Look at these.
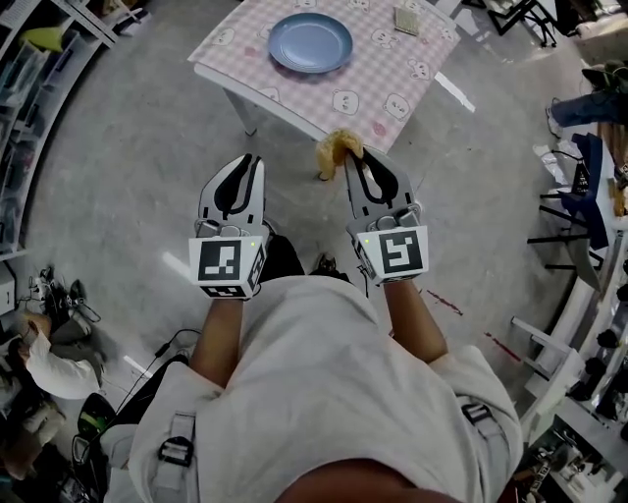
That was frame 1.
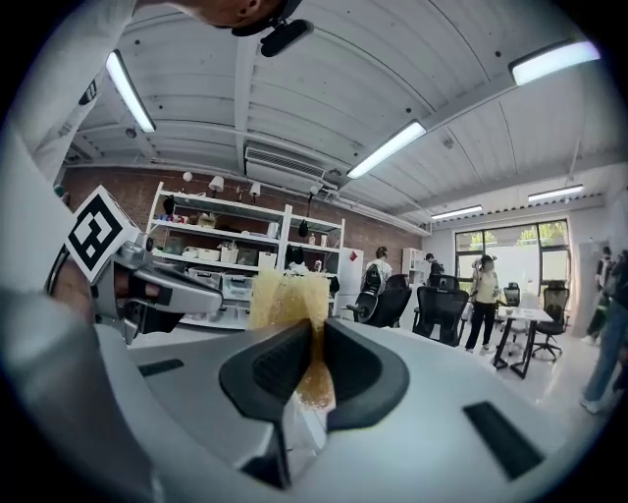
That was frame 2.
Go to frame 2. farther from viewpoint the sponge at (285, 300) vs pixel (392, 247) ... pixel (392, 247)
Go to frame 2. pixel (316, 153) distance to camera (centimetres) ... 198
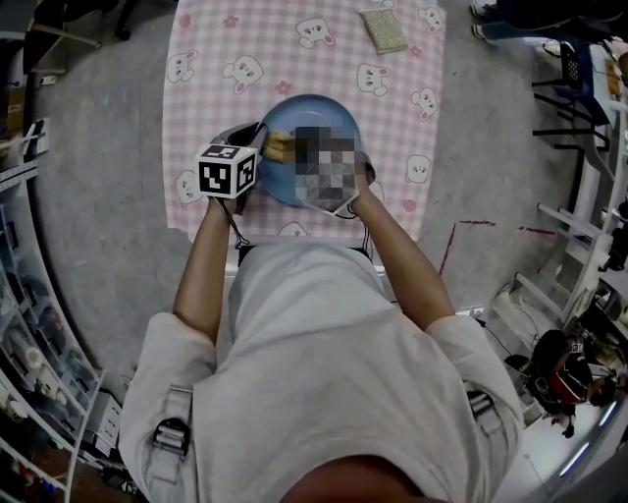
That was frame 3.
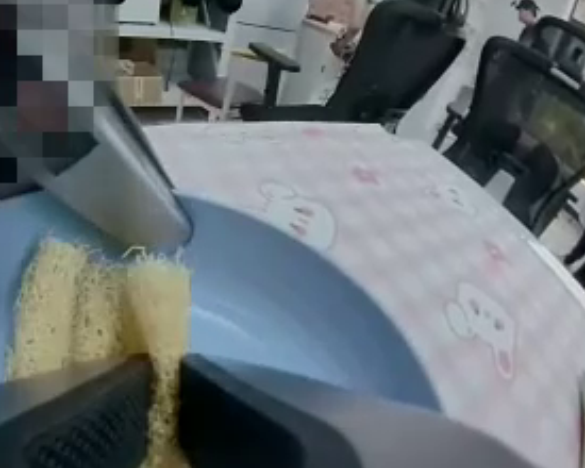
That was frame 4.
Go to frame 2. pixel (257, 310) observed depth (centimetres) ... 11
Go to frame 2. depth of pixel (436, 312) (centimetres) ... 115
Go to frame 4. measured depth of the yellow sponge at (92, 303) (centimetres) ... 10
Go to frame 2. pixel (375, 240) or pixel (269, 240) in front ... pixel (269, 240)
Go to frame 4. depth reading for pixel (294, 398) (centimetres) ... 8
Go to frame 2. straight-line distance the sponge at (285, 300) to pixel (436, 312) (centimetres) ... 170
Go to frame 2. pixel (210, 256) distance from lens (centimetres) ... 164
